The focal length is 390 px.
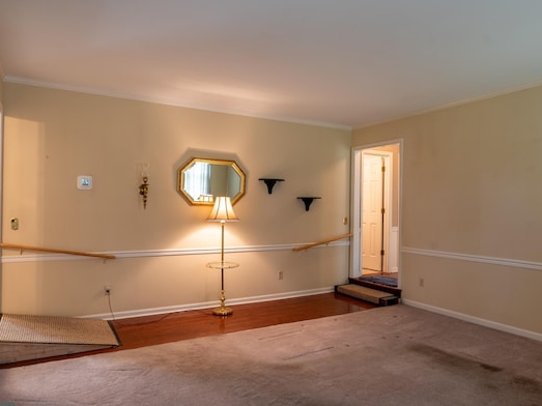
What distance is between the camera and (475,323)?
14.1ft

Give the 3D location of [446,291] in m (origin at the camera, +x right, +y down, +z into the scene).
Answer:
(2.11, 1.07, 4.64)

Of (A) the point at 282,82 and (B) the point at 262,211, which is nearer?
(A) the point at 282,82

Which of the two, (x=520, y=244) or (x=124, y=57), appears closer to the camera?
(x=124, y=57)

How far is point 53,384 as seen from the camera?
2760 mm

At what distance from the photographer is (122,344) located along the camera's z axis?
11.7ft

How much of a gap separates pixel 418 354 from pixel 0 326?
369 cm

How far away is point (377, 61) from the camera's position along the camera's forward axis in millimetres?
3324

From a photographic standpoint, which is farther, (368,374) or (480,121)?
(480,121)

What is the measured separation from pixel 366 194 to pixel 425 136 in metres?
2.38

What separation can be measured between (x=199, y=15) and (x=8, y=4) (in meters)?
1.20

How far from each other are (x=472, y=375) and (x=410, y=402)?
0.76 meters

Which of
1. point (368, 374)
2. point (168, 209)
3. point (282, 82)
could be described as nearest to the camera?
point (368, 374)

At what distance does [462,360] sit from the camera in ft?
10.7

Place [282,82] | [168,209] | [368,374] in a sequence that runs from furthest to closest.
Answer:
[168,209] > [282,82] > [368,374]

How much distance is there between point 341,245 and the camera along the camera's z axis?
19.7 ft

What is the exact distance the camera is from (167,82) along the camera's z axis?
13.0 feet

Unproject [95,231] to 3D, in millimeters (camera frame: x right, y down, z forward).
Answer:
(-1905, 310, 4228)

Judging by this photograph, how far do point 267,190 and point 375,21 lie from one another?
2978 mm

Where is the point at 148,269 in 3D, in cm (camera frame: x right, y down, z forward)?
(-142, 78, 450)

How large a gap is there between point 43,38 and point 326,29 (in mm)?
2156

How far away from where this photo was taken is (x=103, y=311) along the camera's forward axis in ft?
13.9

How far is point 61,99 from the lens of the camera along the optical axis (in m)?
4.06
